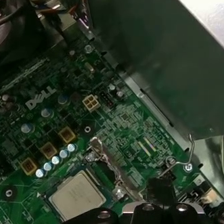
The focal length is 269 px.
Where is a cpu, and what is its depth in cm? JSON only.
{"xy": [77, 193], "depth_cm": 20.2}
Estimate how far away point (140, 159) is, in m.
0.22
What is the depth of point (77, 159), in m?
0.21
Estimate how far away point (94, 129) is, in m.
0.22
